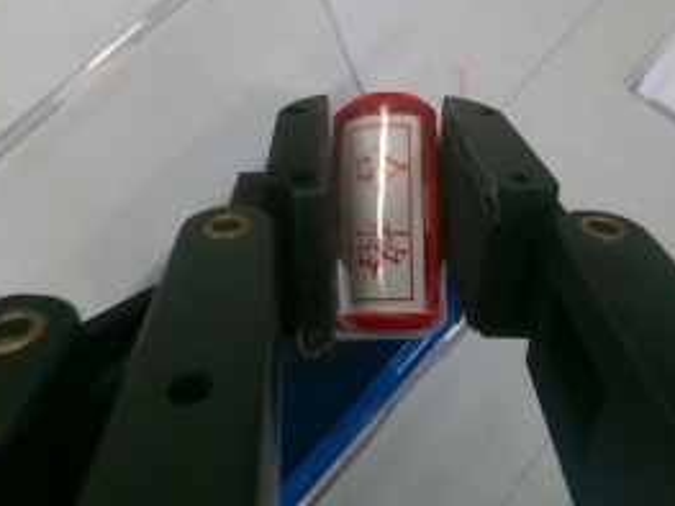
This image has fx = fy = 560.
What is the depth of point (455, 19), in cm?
25.4
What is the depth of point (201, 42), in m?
0.254
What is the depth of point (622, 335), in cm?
6.0
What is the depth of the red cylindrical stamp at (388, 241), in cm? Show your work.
Physical size ≈ 4.5 cm
Opposite edges: (382, 93), (392, 329)
Size in the image = √((392 - 382)² + (329 - 93)²) = 236 px
Depth = focal length · physical size / size in the image = 560 · 4.5 / 236 = 10.7 cm
